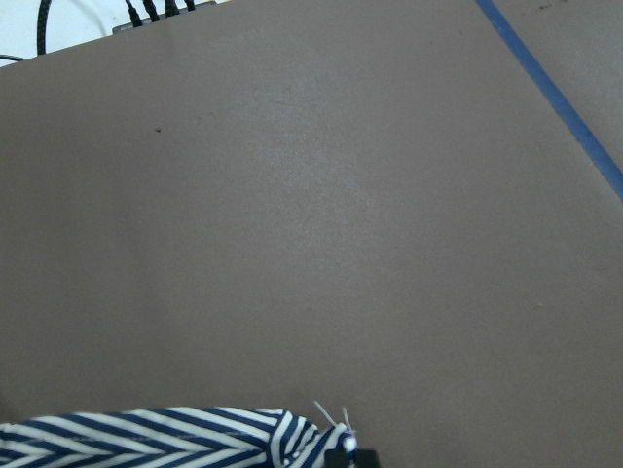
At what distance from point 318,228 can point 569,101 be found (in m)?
0.164

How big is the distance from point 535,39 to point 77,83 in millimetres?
274

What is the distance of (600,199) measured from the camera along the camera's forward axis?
0.762ft

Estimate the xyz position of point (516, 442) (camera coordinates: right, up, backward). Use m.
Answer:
(0.085, -0.087, -0.186)

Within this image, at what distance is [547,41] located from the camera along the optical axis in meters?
0.275

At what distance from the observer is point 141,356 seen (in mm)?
197

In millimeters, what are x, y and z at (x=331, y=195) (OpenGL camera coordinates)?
(10, 19, -231)

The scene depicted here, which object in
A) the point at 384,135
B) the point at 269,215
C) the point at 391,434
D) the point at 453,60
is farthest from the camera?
the point at 453,60

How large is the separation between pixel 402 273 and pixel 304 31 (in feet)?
0.530

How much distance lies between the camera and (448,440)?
0.611 ft

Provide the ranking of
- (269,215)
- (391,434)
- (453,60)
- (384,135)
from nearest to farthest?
(391,434)
(269,215)
(384,135)
(453,60)

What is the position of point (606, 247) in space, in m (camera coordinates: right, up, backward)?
(0.145, -0.007, -0.222)

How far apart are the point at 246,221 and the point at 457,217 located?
106 mm

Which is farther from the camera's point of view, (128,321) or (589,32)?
(589,32)

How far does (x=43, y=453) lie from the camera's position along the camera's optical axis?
0.560 ft

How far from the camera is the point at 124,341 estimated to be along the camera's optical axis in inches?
7.86

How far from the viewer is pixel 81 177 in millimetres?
232

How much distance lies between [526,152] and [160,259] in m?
0.198

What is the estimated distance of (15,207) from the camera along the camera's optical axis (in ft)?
0.739

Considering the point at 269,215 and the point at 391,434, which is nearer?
the point at 391,434

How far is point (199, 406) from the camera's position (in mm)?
190

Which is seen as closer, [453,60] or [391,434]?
[391,434]

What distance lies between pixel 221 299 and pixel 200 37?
16.4 centimetres
